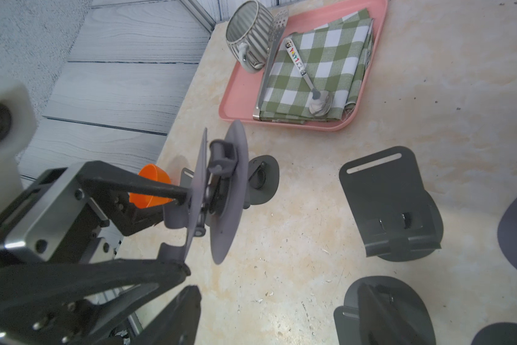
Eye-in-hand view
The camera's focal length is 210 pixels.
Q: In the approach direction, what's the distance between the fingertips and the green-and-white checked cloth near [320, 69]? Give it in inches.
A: The green-and-white checked cloth near [320, 69] is 12.1 in ahead.
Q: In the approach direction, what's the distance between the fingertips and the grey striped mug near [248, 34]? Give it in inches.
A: The grey striped mug near [248, 34] is 14.1 in ahead.
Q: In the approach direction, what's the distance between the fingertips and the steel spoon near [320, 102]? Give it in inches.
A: The steel spoon near [320, 102] is 9.9 in ahead.
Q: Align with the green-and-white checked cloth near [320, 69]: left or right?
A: Hmm, right.
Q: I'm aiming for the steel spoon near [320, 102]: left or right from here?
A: Hmm, right.
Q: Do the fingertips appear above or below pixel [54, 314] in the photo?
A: In the photo, the fingertips are above pixel [54, 314].
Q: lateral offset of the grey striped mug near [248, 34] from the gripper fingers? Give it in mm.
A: Best guess: 56 mm to the left.
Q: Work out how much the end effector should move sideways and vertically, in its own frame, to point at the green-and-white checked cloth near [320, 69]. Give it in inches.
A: The in-plane displacement from the gripper axis to the green-and-white checked cloth near [320, 69] amounts to 2.5 in to the right and 3.0 in up.
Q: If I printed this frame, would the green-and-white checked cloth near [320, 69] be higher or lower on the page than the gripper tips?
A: In the frame, the green-and-white checked cloth near [320, 69] appears higher than the gripper tips.
